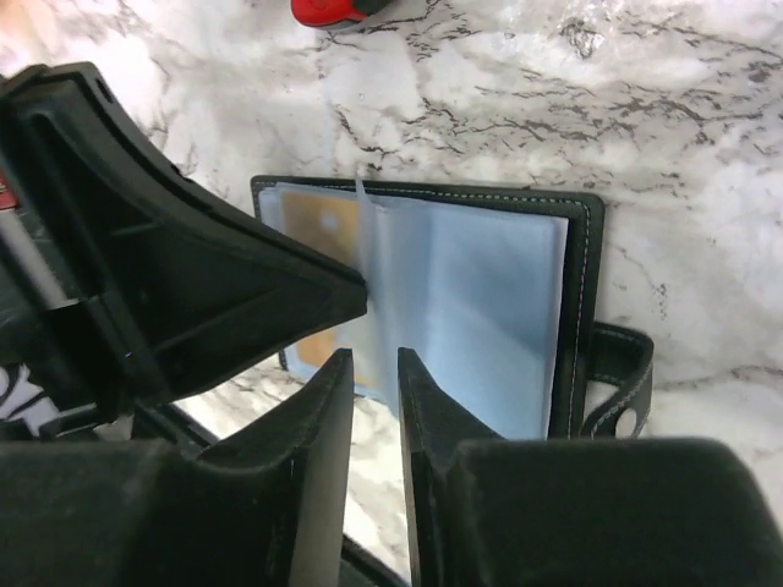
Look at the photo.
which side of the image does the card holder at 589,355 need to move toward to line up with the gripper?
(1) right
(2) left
2
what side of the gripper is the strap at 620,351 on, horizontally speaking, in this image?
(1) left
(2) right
2
